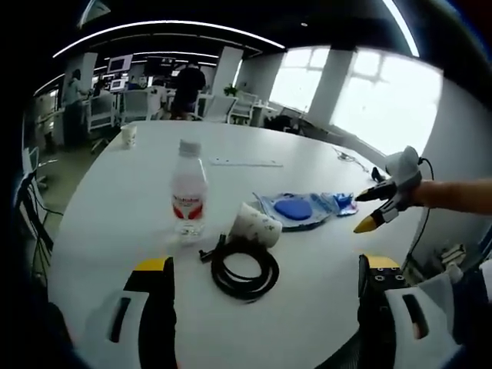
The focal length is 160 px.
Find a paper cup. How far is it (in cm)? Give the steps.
Position in the image: (254, 226)
Edges: (235, 219), (279, 237)
Size in the image = √((279 - 235)² + (237 - 219)²) = 48 px
Real size ≈ 8.1 cm
Distance from the camera = focal length · real size / size in the image = 160 · 8.1 / 48 = 27.0 cm
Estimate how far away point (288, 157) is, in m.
0.763
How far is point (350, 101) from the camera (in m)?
2.203
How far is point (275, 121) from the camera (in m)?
2.677
